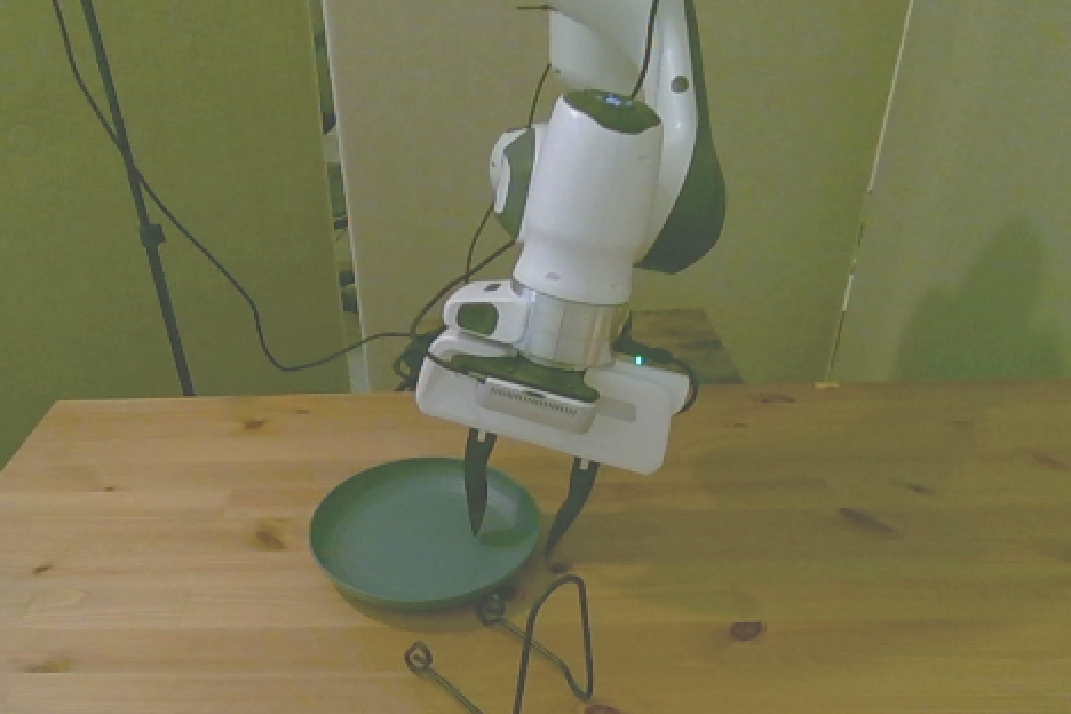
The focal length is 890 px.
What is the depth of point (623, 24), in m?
0.734
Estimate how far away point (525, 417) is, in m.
0.684
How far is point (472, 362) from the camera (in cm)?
68.2
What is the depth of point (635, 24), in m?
0.726
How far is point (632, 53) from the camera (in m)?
0.754
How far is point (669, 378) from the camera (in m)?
0.655
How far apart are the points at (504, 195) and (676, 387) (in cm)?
19.1
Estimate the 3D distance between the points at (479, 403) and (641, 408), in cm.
12.4
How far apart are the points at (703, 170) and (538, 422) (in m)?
0.229
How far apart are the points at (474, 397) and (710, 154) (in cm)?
26.1
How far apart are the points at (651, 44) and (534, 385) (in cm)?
30.5
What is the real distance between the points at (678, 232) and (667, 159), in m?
0.056
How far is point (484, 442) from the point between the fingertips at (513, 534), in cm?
9.0
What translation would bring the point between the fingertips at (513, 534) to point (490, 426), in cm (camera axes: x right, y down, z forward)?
-2.1, -8.9, -5.2
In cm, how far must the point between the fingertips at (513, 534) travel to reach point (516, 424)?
10.9
